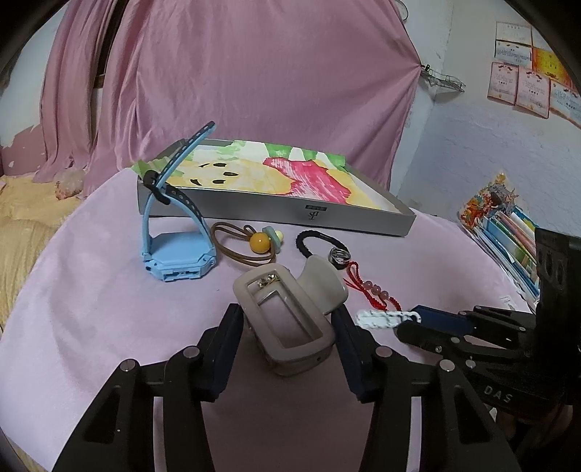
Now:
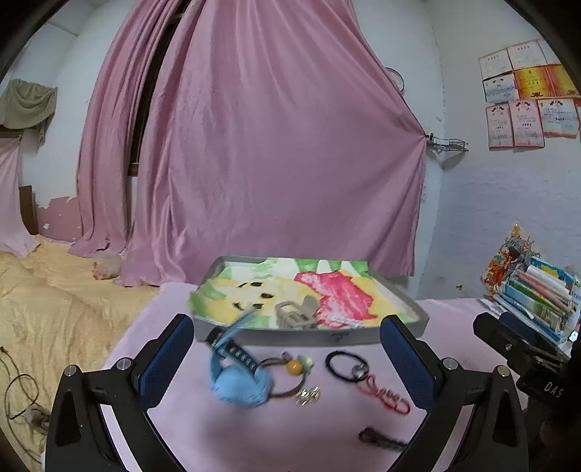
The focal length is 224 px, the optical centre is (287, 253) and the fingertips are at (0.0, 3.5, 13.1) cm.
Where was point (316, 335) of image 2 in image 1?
[286, 206]
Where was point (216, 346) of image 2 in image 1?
[155, 187]
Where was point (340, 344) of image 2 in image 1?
[314, 224]
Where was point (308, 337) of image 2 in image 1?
[276, 208]
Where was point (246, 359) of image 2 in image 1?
[191, 204]
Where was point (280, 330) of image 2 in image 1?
[243, 194]
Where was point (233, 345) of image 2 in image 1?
[177, 189]
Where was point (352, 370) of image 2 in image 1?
[329, 253]
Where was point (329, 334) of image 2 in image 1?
[303, 206]
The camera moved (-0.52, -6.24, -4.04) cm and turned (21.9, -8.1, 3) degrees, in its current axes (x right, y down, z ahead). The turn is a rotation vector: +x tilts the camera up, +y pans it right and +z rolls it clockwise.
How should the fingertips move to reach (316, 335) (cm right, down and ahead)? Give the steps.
Same point in image 1: (286, 206)
Lens distortion: too large to triangulate
Estimated depth ≈ 25.4 cm
Right of the camera ≈ 3.5 cm
Down from the camera ≈ 9.9 cm
From the fingertips = (right, down, depth) - fingertips = (3.5, 9.9, 25.4) - (0.0, 3.5, 13.1) = (3.5, 6.4, 12.3) cm
Between the fingers? no
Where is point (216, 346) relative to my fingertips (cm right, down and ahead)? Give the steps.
Same point in image 1: (155, 187)
Lens distortion: too large to triangulate
Estimated depth ≈ 16.1 cm
Right of the camera ≈ -5.6 cm
Down from the camera ≈ 7.5 cm
From the fingertips = (right, down, depth) - fingertips = (-5.6, 7.5, 16.1) - (0.0, 3.5, 13.1) = (-5.6, 4.0, 3.0) cm
Between the fingers? no
